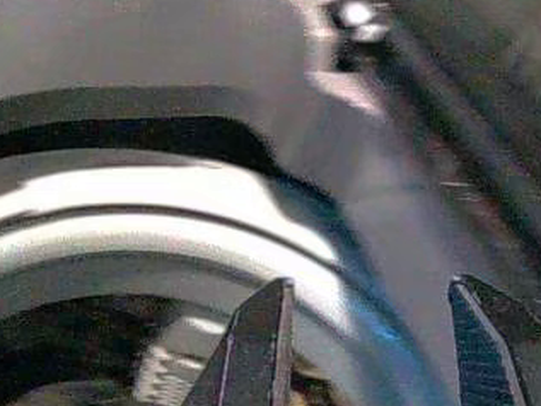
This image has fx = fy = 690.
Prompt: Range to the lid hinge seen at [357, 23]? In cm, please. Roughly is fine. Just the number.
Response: 40

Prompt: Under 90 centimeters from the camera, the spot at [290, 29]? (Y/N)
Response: Y

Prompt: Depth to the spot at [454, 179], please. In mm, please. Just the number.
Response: 340

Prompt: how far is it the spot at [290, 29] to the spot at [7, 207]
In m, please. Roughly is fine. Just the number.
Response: 0.19

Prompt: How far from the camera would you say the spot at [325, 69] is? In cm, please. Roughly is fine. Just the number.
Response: 41

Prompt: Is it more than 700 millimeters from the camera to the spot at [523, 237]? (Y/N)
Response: N

